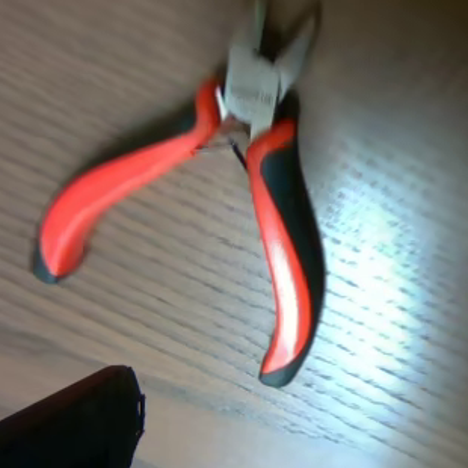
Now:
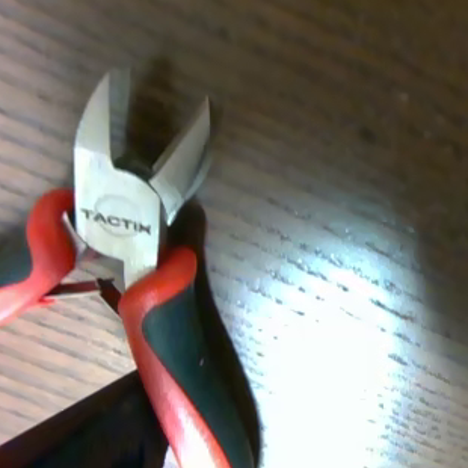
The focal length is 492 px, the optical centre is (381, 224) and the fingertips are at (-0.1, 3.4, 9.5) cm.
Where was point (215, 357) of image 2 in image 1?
[298, 203]
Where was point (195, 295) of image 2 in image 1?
[291, 154]
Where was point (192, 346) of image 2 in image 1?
[287, 188]
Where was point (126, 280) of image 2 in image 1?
[251, 135]
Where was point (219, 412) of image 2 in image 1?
[300, 243]
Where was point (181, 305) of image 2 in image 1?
[283, 157]
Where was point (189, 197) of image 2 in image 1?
[294, 82]
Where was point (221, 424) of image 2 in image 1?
[299, 247]
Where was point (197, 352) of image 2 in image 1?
[289, 194]
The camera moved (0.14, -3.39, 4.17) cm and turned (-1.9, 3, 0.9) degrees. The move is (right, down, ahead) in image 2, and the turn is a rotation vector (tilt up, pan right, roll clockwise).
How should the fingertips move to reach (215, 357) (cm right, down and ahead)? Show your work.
Match in image 1: (298, 203)
Lens distortion: small
With the camera's turn undone = (298, 203) rotated by (1.9, -3, -0.9) degrees = (271, 188)
Disparity in y = 188 − 357 = -169 px
Pixels from centre = 188 − 224 = -36 px
Depth = (focal length × move down − pixels from centre × move ahead) ÷ disparity = (492 × (-3.39) − (-36) × 4.17) ÷ (-169) = (-1667.88 − (-150.12)) ÷ (-169) = -1517.76 ÷ (-169) = 9.0 cm
Right of the camera = (x − centre x) × depth ÷ focal length = (215 − 381) × 9.0 ÷ 492 = -3.0 cm
Down from the camera = (y − centre y) × depth ÷ focal length = (357 − 224) × 9.0 ÷ 492 = 2.4 cm
From the fingertips = (right, down, depth) − fingertips = (-3.0, 2.4, 9.0) − (-0.1, 3.4, 9.5) = (-2.9, -1.0, -0.5) cm
Between the fingers? maybe
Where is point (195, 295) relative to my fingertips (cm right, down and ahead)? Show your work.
Match in image 1: (291, 154)
Lens distortion: small
With the camera's turn undone = (291, 154) rotated by (1.9, -3, -0.9) degrees = (262, 138)
Disparity in y = 138 − 295 = -157 px
Pixels from centre = 138 − 224 = -86 px
Depth = (focal length × move down − pixels from centre × move ahead) ÷ disparity = (492 × (-3.39) − (-86) × 4.17) ÷ (-157) = (-1667.88 − (-358.62)) ÷ (-157) = -1309.26 ÷ (-157) = 8.3 cm
Right of the camera = (x − centre x) × depth ÷ focal length = (195 − 381) × 8.3 ÷ 492 = -3.1 cm
Down from the camera = (y − centre y) × depth ÷ focal length = (295 − 224) × 8.3 ÷ 492 = 1.2 cm
From the fingertips = (right, down, depth) − fingertips = (-3.1, 1.2, 8.3) − (-0.1, 3.4, 9.5) = (-3.0, -2.2, -1.2) cm
Between the fingers? no
